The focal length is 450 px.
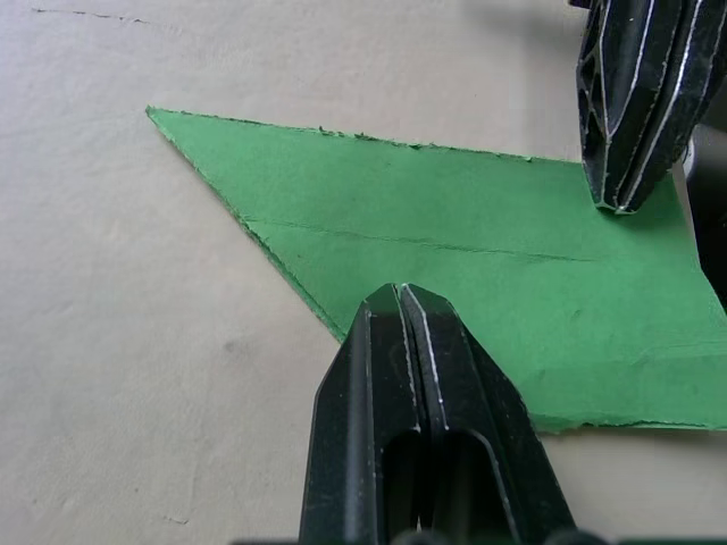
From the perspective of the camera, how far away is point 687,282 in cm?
11.1

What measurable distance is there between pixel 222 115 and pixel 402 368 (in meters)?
0.091

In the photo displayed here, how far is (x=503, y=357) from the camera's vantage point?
100 millimetres

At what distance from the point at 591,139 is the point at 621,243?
0.103 ft

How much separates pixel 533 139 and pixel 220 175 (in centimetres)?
8.9

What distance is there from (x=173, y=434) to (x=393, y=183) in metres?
0.077

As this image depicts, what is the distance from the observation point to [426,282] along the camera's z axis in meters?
0.106

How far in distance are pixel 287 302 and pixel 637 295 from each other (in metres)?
0.085

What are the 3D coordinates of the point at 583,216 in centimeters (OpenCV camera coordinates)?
(5.8, -1.4, 11.8)

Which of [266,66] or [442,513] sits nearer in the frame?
[442,513]

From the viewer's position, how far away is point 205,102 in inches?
4.83

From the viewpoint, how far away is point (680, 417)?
98mm

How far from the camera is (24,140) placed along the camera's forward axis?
0.112 meters

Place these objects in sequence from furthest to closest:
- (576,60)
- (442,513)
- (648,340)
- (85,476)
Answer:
1. (576,60)
2. (648,340)
3. (85,476)
4. (442,513)

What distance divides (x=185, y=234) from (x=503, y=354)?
7.9 centimetres

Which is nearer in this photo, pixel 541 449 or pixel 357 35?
pixel 541 449

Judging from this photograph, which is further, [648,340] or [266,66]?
[266,66]

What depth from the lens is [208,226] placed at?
4.23 inches

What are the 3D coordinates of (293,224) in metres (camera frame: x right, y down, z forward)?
(-0.017, -0.011, 0.108)

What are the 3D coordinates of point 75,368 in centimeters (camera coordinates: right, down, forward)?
(-5.9, 2.0, 9.1)

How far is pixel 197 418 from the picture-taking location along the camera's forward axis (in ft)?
0.291

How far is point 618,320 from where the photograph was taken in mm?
105

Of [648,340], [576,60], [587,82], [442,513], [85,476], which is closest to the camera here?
[442,513]
